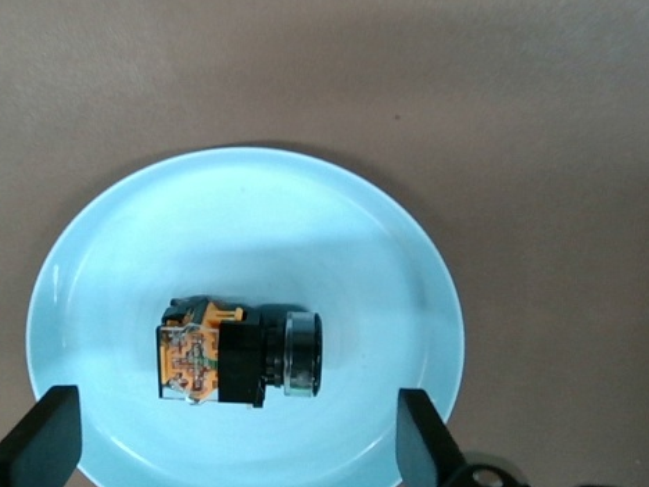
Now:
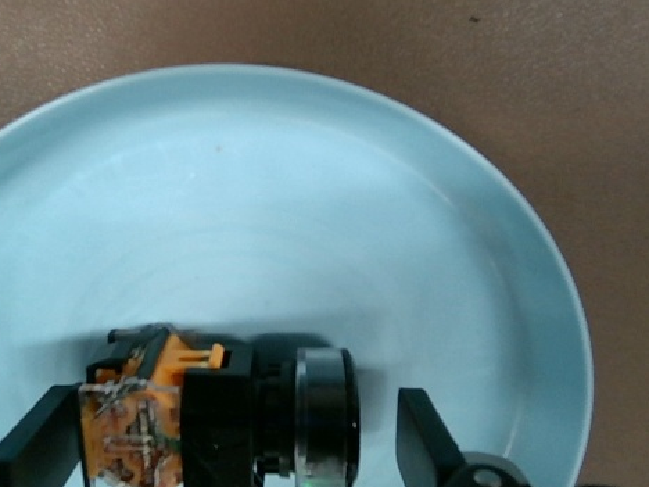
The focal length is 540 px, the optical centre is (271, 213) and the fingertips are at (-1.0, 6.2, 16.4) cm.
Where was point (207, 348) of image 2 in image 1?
[232, 310]
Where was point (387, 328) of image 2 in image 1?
[343, 301]
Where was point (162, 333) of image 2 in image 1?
[204, 301]
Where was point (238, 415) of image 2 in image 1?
[251, 348]
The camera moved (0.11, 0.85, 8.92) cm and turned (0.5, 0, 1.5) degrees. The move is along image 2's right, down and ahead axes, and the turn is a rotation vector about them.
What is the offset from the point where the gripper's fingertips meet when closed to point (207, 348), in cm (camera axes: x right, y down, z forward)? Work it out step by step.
Same point in image 1: (232, 310)
Lens distortion: small
With the camera's turn undone = (232, 310) rotated by (-0.5, 0, -1.5) degrees = (235, 316)
Parallax in y = 316 - 348 = -32 px
Pixels from centre = 316 - 213 = 103 px
Depth = (focal length * move down - pixels from centre * move ahead) / parallax = (540 * 0.85 - 103 * 8.92) / (-32) = (459 - 918.76) / (-32) = -459.76 / (-32) = 14.4 cm
Right of the camera = (x - centre x) * depth / focal length = (207 - 271) * 14.4 / 540 = -1.7 cm
Down from the camera = (y - centre y) * depth / focal length = (348 - 213) * 14.4 / 540 = 3.6 cm
From the fingertips = (right, down, depth) - fingertips = (-1.7, 3.6, 14.4) - (-1.0, 6.2, 16.4) = (-0.7, -2.6, -2.0) cm
Would closing now pinch that exact spot? no
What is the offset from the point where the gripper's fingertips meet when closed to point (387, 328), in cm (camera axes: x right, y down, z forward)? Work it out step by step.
Same point in image 1: (343, 301)
Lens distortion: small
With the camera's turn undone = (343, 301) rotated by (-0.5, 0, -1.5) degrees = (345, 304)
Parallax in x = 345 - 387 = -42 px
Pixels from centre = 345 - 271 = 74 px
Depth = (focal length * move right - pixels from centre * move ahead) / parallax = (540 * 0.11 - 74 * 8.92) / (-42) = (59.4 - 660.08) / (-42) = -600.68 / (-42) = 14.3 cm
Right of the camera = (x - centre x) * depth / focal length = (387 - 271) * 14.3 / 540 = 3.1 cm
Down from the camera = (y - centre y) * depth / focal length = (328 - 213) * 14.3 / 540 = 3.0 cm
From the fingertips = (right, down, depth) - fingertips = (3.1, 3.0, 14.3) - (-1.0, 6.2, 16.4) = (4.1, -3.2, -2.1) cm
Would closing now pinch that exact spot? no
